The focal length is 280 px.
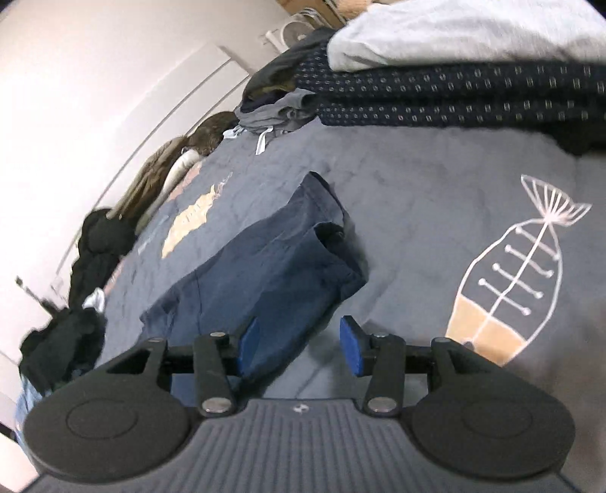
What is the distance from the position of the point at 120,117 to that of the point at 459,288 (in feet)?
5.769

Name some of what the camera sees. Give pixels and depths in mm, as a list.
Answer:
- dotted navy folded garment (455, 95): 171 mm

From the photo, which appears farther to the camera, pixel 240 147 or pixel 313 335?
pixel 240 147

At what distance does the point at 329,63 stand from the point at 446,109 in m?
0.165

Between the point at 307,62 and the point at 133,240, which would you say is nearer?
the point at 307,62

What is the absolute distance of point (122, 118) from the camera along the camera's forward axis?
4.069 ft

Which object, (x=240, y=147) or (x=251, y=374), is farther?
(x=240, y=147)

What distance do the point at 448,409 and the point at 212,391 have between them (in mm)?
56

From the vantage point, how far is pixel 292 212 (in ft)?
0.880

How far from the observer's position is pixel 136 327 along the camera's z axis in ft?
1.472

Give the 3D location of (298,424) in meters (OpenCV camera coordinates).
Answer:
(0.000, 0.034, 0.049)

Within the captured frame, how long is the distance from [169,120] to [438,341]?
5.491 ft

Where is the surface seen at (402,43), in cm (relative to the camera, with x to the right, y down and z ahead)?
(9.0, -18.4, 18.2)

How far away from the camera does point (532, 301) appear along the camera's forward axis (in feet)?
0.312

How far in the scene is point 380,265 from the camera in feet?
0.578

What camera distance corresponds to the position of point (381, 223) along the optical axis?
197 millimetres

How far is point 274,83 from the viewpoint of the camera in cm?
47.8

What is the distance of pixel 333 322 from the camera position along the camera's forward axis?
0.577ft
